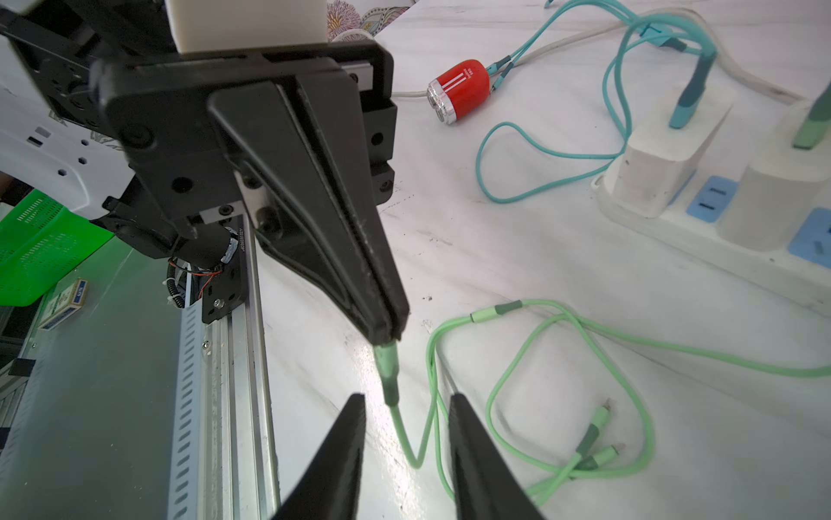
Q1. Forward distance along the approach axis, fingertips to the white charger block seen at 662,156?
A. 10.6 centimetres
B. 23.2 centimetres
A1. A

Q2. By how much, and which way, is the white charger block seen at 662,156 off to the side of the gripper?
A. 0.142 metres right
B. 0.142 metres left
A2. A

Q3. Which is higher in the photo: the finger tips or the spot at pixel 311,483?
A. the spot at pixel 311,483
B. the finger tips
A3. B

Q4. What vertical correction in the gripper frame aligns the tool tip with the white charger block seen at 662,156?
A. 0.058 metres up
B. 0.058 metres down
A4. A

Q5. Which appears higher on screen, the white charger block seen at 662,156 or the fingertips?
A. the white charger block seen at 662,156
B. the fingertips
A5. A

